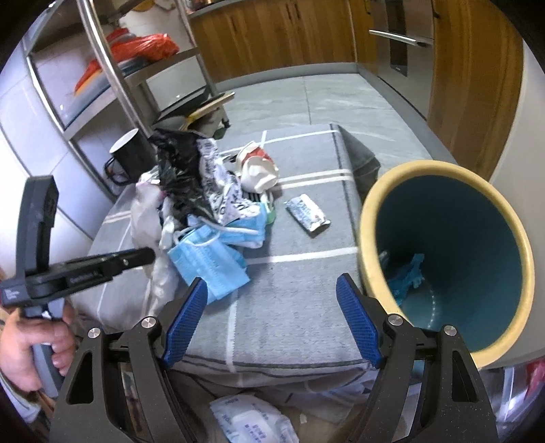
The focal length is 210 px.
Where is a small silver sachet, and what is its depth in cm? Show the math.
Pixel: (306, 214)
Endpoints: (298, 221), (316, 204)
Span in the image = sqrt((316 - 298)^2 + (221 - 204)^2) = 25 px
Actual span: about 3.0 cm
Distance from the camera = focal length * actual span / span in the image = 210 * 3.0 / 25 = 25.2 cm
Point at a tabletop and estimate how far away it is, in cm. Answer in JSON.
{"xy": [293, 320], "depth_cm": 18.3}
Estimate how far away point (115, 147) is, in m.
0.34
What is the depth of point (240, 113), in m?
1.05
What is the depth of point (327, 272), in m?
0.20
